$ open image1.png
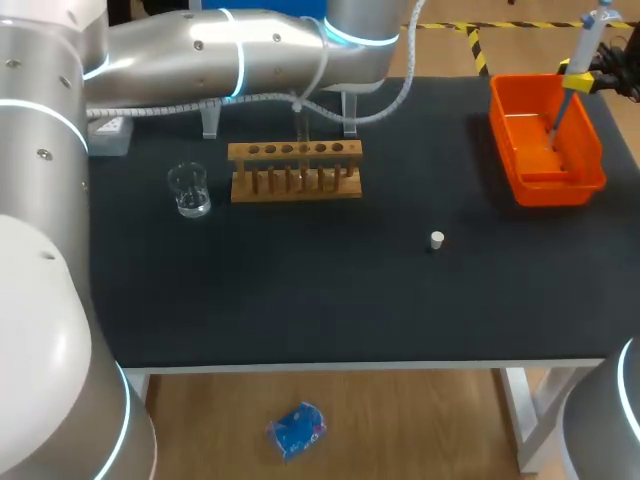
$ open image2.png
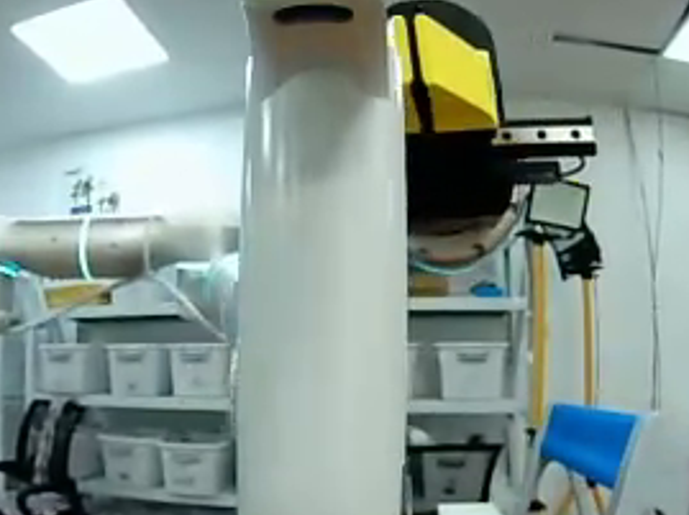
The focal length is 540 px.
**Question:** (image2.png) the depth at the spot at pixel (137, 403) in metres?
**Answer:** 2.21 m

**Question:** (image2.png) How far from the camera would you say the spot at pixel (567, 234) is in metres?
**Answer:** 2.07 m

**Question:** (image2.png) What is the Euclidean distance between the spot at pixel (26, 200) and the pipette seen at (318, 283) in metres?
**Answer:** 3.72 m

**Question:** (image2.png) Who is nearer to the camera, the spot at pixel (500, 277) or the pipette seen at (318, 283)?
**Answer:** the pipette seen at (318, 283)

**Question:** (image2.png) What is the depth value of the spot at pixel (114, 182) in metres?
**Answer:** 3.08 m

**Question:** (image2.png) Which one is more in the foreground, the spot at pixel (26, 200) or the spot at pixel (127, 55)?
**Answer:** the spot at pixel (127, 55)

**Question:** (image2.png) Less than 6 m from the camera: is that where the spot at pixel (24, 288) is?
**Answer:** yes

